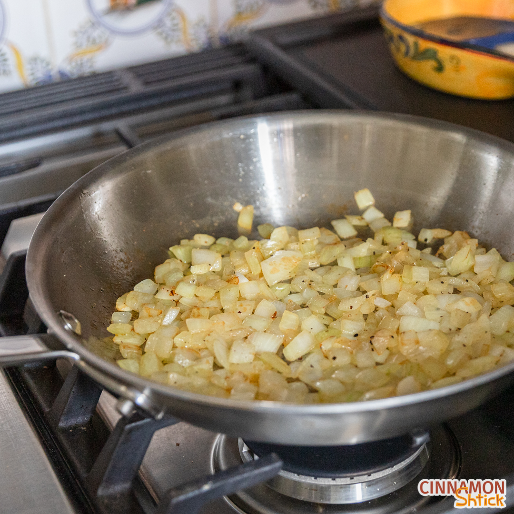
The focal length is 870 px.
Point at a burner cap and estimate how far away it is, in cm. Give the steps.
Pixel: (343, 455)
Edges: (255, 454), (428, 440)
Size in pixels = √((428 - 255)² + (454 - 440)²) = 174 px
Physical size ≈ 9.7 cm
Depth = focal length · physical size / size in pixels = 870 · 9.7 / 174 = 48.5 cm
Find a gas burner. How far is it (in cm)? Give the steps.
Pixel: (345, 483)
Edges: (268, 483), (419, 473)
Size in pixels = √((419 - 268)² + (483 - 473)²) = 151 px
Physical size ≈ 8.6 cm
Depth = focal length · physical size / size in pixels = 870 · 8.6 / 151 = 49.5 cm
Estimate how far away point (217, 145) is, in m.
0.653
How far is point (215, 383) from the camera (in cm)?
50.7
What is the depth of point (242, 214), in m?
0.661
